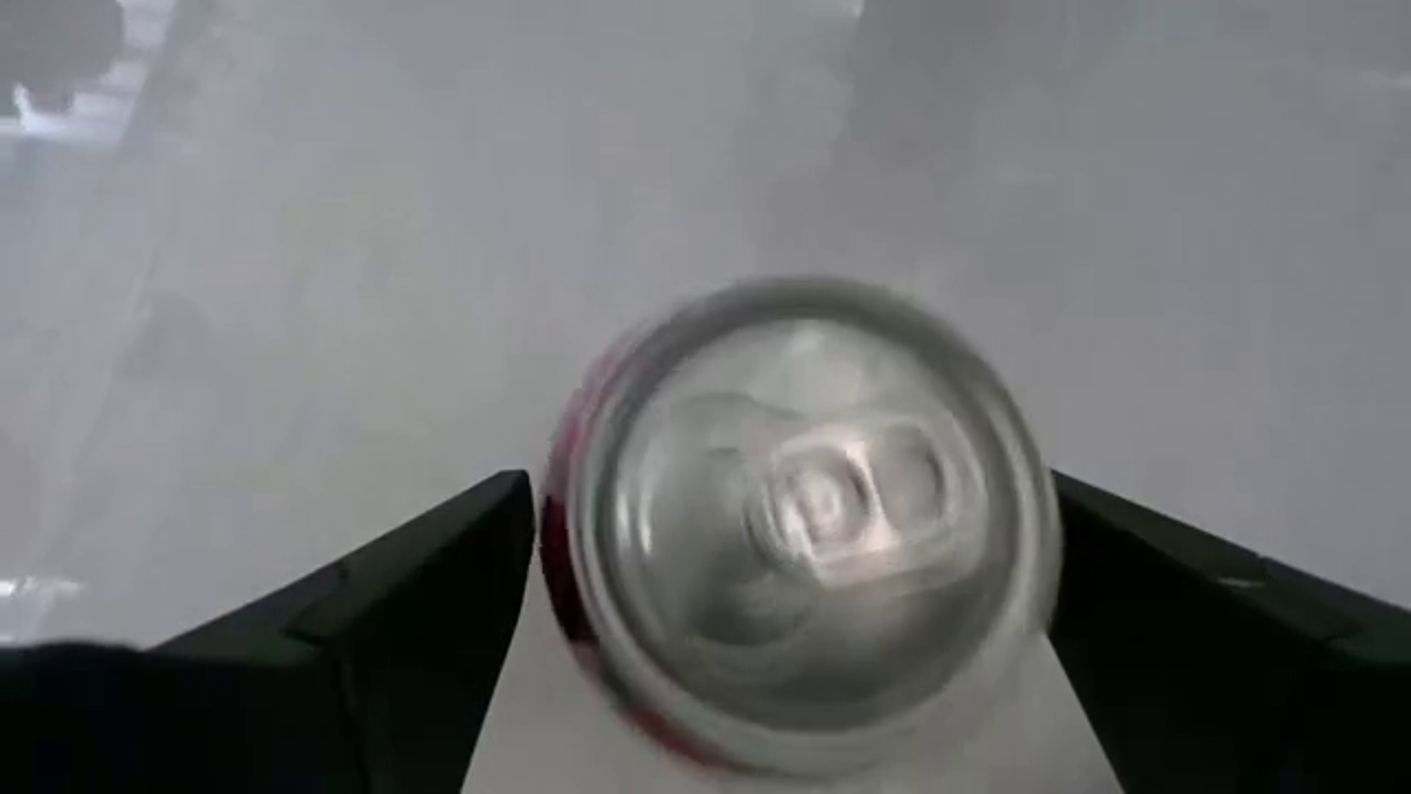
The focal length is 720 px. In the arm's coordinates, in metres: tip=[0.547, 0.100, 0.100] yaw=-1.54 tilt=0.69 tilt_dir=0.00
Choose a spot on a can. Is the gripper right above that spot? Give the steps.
Can: pixel (801, 541)
Where the gripper would land: (774, 521)
Error right in the image ≈ 0.001 m
Error up in the image ≈ -0.006 m
Image right, in the arm's axes = (cos(yaw), sin(yaw)) = (cos(-1.54), sin(-1.54)) = (0.031, -1.000)
Image up, in the arm's axes = (-sin(yaw), cos(yaw)) = (1.000, 0.031)
Move = error right × image right + error up × image up = 0.001 × (0.031, -1.000) + (-0.006) × (1.000, 0.031) = (-0.006, -0.001) m
Target = tip + move = (0.547, 0.100) + (-0.006, -0.001) = (0.541, 0.099) m
Length of the move = √((-0.006)² + (-0.001)²) = 0.006 m
Lined up (within 0.02 m)? 0.006 < 0.02, so yes
